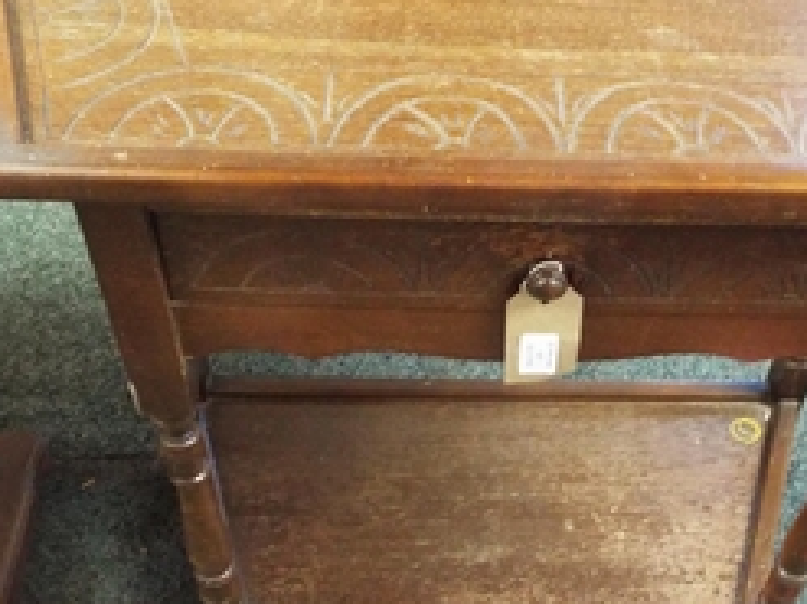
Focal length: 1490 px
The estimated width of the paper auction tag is 45mm.
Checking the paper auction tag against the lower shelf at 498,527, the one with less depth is the paper auction tag.
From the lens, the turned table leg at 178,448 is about 968mm away.
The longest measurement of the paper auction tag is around 70mm.
